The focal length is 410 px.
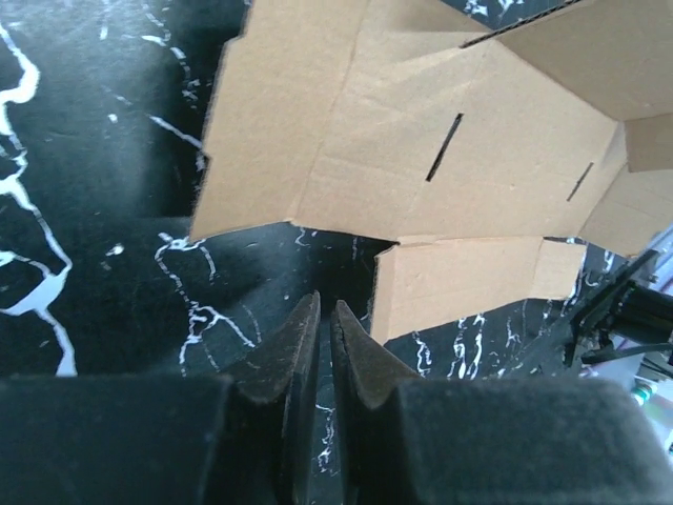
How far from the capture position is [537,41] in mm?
165

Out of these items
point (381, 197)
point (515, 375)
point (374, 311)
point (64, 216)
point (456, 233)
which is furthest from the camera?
point (515, 375)

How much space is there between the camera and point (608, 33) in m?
0.157

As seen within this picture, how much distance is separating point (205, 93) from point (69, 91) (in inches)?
1.47

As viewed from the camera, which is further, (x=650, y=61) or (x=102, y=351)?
(x=650, y=61)

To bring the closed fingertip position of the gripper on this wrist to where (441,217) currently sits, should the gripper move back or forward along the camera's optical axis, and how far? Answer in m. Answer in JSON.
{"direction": "forward", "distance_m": 0.052}

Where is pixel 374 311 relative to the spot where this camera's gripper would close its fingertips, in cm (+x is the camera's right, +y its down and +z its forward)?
(2.3, 0.7, 4.1)

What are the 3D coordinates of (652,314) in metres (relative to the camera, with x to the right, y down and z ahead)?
(0.344, 0.063, 0.434)

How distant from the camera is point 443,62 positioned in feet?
0.511

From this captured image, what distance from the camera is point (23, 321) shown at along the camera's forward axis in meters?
0.118

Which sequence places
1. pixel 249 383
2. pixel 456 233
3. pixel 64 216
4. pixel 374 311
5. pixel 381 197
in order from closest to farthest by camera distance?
pixel 249 383, pixel 64 216, pixel 381 197, pixel 374 311, pixel 456 233

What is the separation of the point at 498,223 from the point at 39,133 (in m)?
0.227

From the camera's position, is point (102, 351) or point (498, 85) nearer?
point (102, 351)

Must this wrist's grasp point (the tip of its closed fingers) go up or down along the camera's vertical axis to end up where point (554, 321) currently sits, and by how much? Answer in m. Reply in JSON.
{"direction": "down", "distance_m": 0.043}

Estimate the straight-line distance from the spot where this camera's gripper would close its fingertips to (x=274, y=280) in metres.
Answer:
0.030

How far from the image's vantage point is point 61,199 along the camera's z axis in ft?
0.375

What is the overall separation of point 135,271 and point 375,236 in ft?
0.319

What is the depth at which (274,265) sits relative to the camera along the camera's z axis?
0.547ft

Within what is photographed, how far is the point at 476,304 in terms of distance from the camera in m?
0.269

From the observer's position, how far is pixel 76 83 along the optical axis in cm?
10.8

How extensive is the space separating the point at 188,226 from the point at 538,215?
0.233 meters

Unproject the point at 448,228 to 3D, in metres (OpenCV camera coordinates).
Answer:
(0.062, -0.014, 0.212)

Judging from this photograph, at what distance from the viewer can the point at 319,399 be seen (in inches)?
8.30

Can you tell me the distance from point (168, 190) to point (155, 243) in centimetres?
1.8

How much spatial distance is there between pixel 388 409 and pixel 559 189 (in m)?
0.286

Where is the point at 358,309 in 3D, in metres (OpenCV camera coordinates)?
(0.015, 0.027, 0.207)
